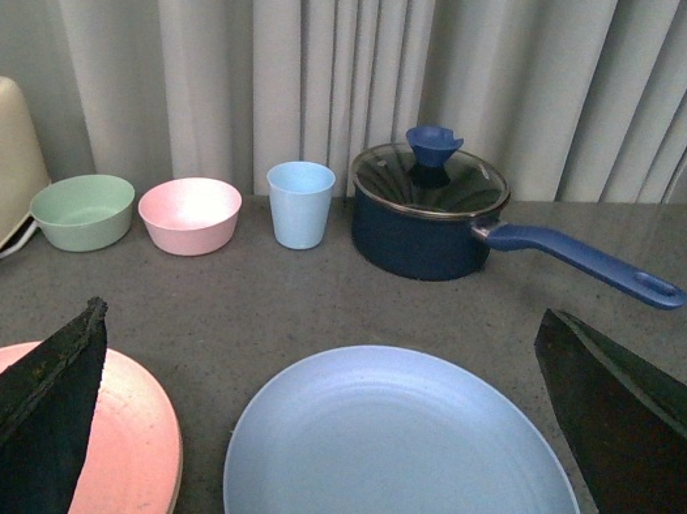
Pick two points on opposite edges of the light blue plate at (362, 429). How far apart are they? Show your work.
Physical span ≈ 21.4 cm
Edges: (235, 429), (536, 429)
Apparent span = 536 − 235 = 301 px
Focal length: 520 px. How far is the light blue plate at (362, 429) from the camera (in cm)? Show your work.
Depth = focal length × physical span ÷ apparent span = 520 × 21.4 ÷ 301 = 37.0 cm
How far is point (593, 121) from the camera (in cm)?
65.9
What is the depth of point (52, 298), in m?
0.530
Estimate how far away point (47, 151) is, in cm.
71.3
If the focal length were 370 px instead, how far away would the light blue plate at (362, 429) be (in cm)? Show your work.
Depth = focal length × physical span ÷ apparent span = 370 × 21.4 ÷ 301 = 26.3 cm
